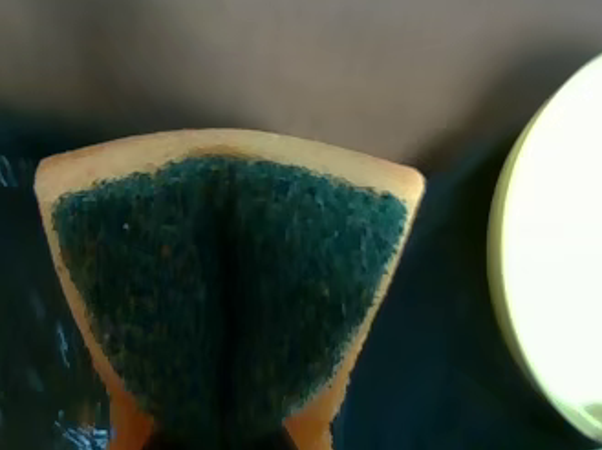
the dark sponge est. width (mm): 42
the dark sponge distance from viewpoint (mm): 79
